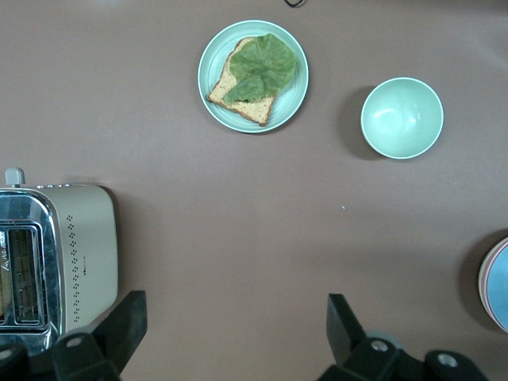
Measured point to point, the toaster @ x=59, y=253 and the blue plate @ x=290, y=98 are 45 centimetres apart.
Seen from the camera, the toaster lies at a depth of 44 centimetres.
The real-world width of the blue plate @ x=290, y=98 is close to 20 centimetres.
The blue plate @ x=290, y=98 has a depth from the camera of 56 centimetres.
